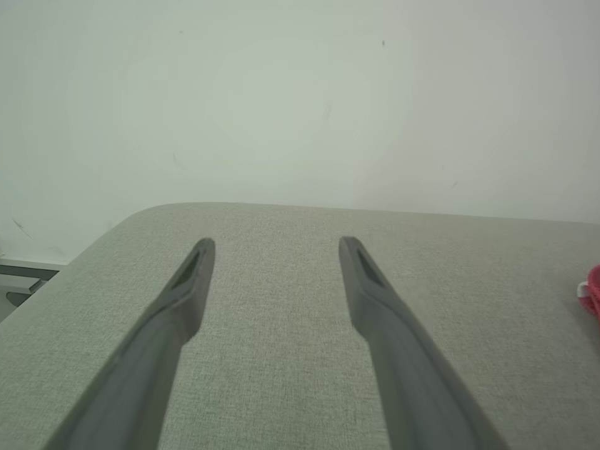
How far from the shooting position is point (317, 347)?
0.24 metres

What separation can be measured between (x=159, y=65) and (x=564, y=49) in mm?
730

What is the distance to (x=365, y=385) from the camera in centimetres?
21.9

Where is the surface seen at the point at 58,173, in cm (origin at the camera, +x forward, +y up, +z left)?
(68.6, 12.8, 58.8)

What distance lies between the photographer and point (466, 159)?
63.4 cm

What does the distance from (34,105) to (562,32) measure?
1040mm

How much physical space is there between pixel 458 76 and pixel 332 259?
0.45 m

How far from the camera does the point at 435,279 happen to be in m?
0.33

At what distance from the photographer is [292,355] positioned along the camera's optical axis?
9.33 inches

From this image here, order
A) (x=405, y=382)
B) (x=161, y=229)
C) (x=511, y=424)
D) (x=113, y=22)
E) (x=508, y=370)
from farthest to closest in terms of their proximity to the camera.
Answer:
(x=113, y=22)
(x=161, y=229)
(x=508, y=370)
(x=511, y=424)
(x=405, y=382)

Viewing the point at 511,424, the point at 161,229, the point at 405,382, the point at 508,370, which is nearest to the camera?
the point at 405,382

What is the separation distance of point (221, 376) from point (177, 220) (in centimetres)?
29.3

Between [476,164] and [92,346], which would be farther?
[476,164]

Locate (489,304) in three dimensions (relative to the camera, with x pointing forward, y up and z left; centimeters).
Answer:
(29.4, -7.5, -17.7)

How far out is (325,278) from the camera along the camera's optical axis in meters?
0.32

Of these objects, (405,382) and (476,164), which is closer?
(405,382)

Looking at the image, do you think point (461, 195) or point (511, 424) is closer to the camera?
point (511, 424)

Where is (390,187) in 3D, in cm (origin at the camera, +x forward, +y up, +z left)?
(66.4, 7.9, -18.9)

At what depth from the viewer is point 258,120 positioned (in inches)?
24.31

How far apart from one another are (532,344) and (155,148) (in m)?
0.69

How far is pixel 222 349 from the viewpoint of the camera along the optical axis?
239mm

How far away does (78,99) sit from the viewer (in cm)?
61.3

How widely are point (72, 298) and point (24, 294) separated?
682mm
